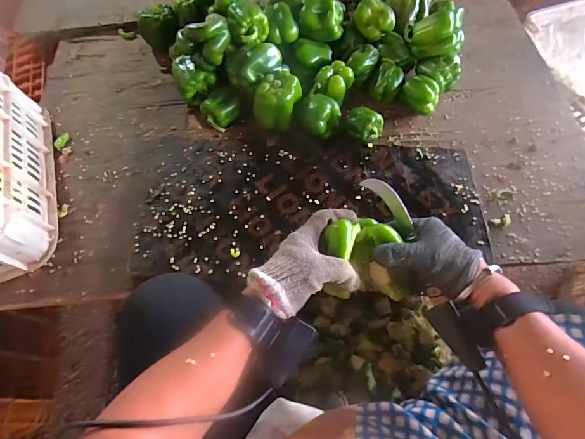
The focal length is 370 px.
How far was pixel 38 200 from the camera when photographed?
1.938 feet

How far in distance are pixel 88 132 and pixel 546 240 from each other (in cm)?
81.3

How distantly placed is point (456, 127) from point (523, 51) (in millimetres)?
263

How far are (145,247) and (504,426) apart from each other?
517mm

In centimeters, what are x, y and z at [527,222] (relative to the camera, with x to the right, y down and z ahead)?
(37.3, 0.5, 58.9)

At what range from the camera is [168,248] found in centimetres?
56.9

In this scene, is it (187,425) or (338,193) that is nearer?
(187,425)

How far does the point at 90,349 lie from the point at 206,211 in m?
0.494

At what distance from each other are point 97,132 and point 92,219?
18.2cm

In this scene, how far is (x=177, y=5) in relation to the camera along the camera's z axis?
0.747m

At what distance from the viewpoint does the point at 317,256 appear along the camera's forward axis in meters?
0.398

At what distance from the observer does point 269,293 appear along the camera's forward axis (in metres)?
0.378

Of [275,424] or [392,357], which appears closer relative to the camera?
[275,424]

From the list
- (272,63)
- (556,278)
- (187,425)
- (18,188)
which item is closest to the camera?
(187,425)

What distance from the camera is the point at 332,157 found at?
0.637 m

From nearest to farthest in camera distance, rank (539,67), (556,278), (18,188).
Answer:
(18,188) < (539,67) < (556,278)

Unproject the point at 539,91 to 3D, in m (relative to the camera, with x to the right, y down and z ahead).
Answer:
(0.467, -0.243, 0.701)

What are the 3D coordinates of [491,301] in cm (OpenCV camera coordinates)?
(19.9, 8.2, 37.0)

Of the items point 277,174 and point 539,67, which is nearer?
point 277,174

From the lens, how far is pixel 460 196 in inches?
23.33

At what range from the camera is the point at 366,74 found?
26.54 inches

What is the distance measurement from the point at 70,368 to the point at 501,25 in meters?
1.189

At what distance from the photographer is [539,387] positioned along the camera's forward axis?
319 mm
